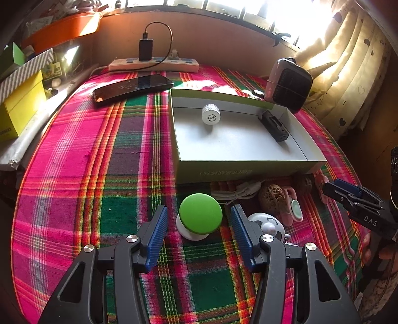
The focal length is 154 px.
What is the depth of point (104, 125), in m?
0.187
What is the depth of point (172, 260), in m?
0.112
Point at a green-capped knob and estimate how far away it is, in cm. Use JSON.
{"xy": [200, 214], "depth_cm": 11.1}
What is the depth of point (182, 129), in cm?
20.5
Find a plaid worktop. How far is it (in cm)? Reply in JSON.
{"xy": [99, 174], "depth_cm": 14.2}
